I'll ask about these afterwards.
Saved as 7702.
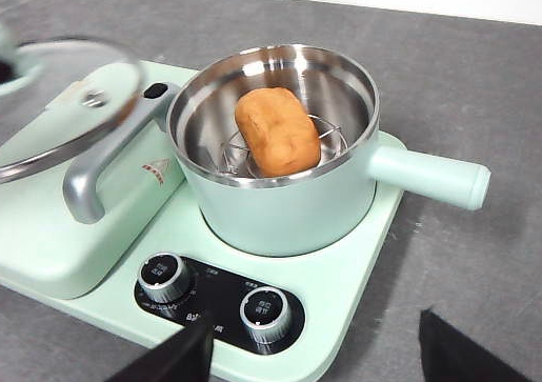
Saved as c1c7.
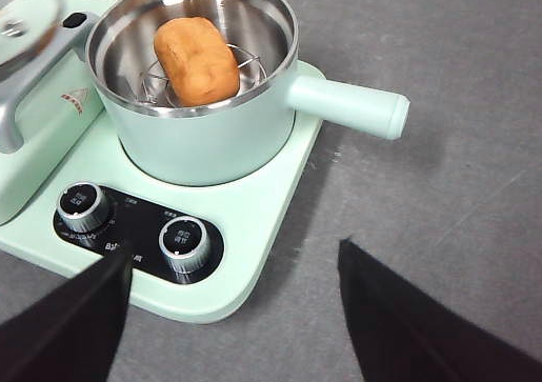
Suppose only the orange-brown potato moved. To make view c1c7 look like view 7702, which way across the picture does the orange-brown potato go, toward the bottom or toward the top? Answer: toward the bottom
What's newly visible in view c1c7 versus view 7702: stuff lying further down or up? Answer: down
